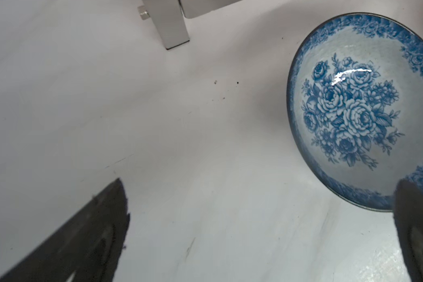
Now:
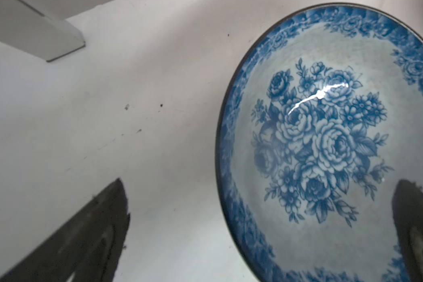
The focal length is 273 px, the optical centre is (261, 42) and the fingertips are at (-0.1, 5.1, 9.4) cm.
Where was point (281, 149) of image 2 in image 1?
[321, 117]
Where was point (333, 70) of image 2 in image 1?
[358, 63]
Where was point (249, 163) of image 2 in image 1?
[300, 120]
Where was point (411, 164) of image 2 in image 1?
[417, 129]
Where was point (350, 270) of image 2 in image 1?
[371, 188]
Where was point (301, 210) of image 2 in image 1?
[336, 157]
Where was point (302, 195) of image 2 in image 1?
[336, 148]
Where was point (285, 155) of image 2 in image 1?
[324, 121]
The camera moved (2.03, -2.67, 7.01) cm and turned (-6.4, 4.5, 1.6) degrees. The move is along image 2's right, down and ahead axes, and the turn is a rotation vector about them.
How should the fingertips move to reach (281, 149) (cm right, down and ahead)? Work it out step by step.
In image 1: (321, 117)
Lens distortion: small
With the camera's turn undone = (321, 117) rotated by (6.4, -4.5, -1.6) degrees = (299, 83)
Parallax in y = 83 - 149 = -66 px
Pixels from centre = 83 - 42 = 41 px
Depth = (focal length * move down - pixels from centre * move ahead) / parallax = (273 * (-2.67) - 41 * 7.01) / (-66) = (-728.91 - 287.41) / (-66) = -1016.32 / (-66) = 15.4 cm
Right of the camera: about 1.2 cm
Down from the camera: about 5.7 cm
Offset = (right, down, depth) - fingertips = (1.2, 5.7, 15.4) - (-0.1, 5.1, 9.4) = (1.3, 0.6, 6.0) cm
Would closing now pinch that exact spot? no
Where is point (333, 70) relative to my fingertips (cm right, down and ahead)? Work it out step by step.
In image 1: (358, 63)
Lens distortion: small
With the camera's turn undone = (358, 63) rotated by (6.4, -4.5, -1.6) degrees = (334, 30)
Parallax in y = 30 - 70 = -40 px
Pixels from centre = 30 - 42 = -12 px
Depth = (focal length * move down - pixels from centre * move ahead) / parallax = (273 * (-2.67) - (-12) * 7.01) / (-40) = (-728.91 - (-84.12)) / (-40) = -644.79 / (-40) = 16.1 cm
Right of the camera: about 4.3 cm
Down from the camera: about 1.5 cm
Offset = (right, down, depth) - fingertips = (4.3, 1.5, 16.1) - (-0.1, 5.1, 9.4) = (4.4, -3.6, 6.7) cm
Would closing now pinch that exact spot? no
